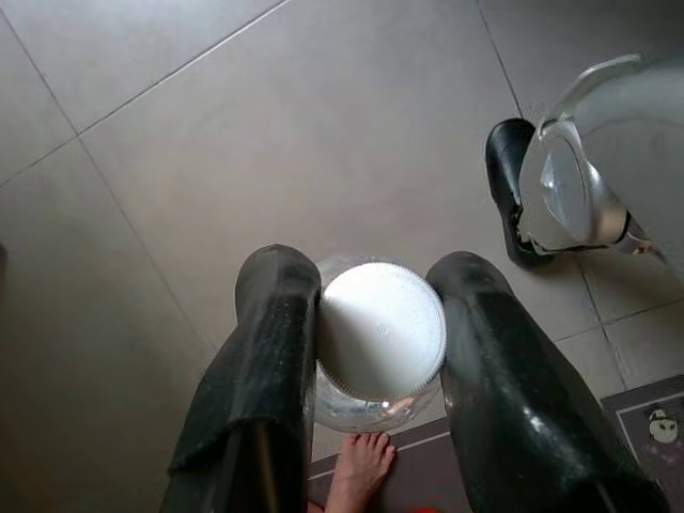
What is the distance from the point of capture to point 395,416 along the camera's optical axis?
0.09m

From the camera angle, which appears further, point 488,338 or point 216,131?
point 216,131

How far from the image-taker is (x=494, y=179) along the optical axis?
531 millimetres

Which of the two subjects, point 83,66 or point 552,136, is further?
point 83,66

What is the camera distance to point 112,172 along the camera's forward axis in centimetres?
67.0

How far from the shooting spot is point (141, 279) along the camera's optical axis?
2.345 feet

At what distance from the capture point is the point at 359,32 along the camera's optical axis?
55.3 cm

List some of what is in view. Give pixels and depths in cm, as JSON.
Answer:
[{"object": "tiled floor", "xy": [268, 128], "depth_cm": 59.8}]

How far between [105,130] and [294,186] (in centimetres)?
31.1

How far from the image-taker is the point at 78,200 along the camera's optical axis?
2.287ft

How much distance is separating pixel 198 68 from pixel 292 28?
0.477 ft

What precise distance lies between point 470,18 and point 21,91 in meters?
0.67

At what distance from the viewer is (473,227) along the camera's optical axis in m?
0.58

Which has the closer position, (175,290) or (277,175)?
(277,175)

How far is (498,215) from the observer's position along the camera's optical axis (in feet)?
1.88

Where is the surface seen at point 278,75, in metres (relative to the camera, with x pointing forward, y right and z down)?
(0.585, -0.095, -0.240)

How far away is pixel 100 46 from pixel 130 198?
219mm

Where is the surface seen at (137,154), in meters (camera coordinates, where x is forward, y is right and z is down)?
(0.653, -0.320, -0.149)
